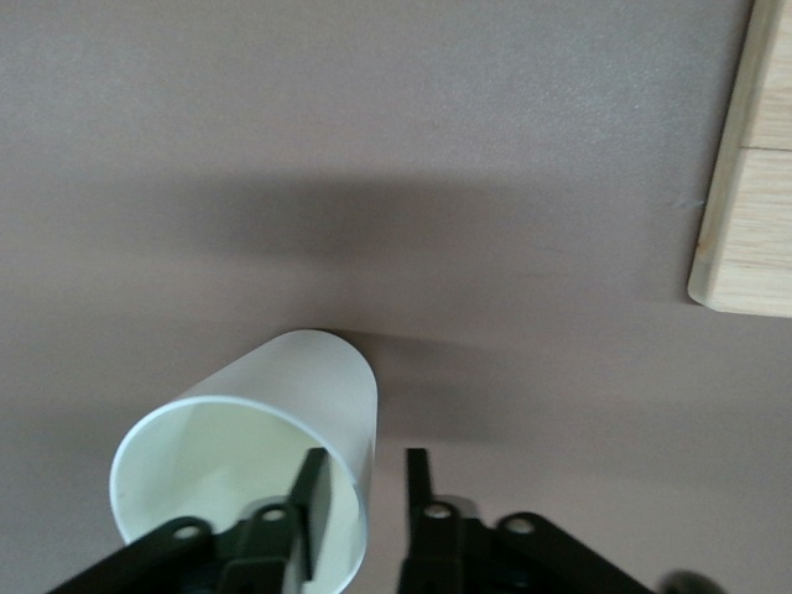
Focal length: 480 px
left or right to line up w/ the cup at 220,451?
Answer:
left
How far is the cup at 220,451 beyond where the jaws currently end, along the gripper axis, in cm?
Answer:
2.0 cm
